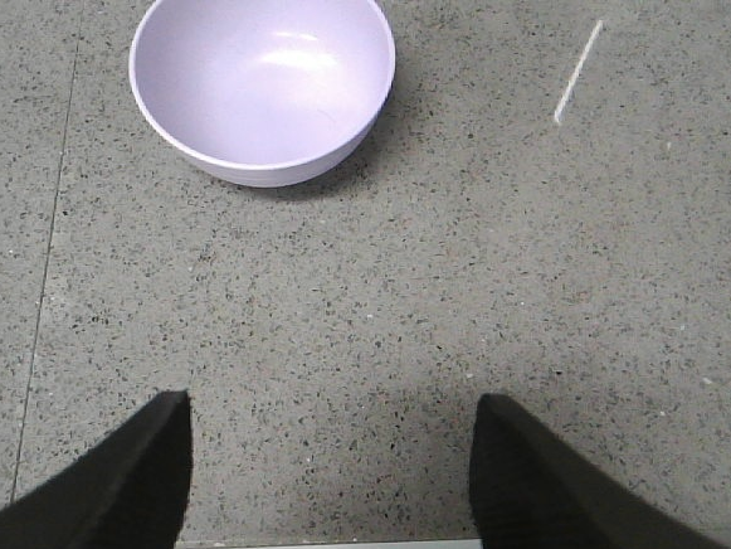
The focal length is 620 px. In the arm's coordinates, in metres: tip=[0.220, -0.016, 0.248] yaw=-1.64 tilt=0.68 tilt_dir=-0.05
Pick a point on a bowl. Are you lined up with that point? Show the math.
Bowl: pixel (263, 82)
Going straight down, the gripper lands at: (336, 462)
Gap right in the image ≈ -0.045 m
Gap up in the image ≈ 0.212 m
Image right, in the arm's axes = (cos(yaw), sin(yaw)) = (cos(-1.64), sin(-1.64)) = (-0.069, -0.998)
Image up, in the arm's axes = (-sin(yaw), cos(yaw)) = (0.998, -0.069)
Move = gap right × image right + gap up × image up = -0.045 × (-0.069, -0.998) + 0.212 × (0.998, -0.069) = (0.215, 0.030) m
Goal = tip + move = (0.220, -0.016) + (0.215, 0.030) = (0.435, 0.014) m
Length of the move = √(0.215² + 0.030²) = 0.217 m
Lined up (within 0.02 m)? 0.217 ≥ 0.02, so no
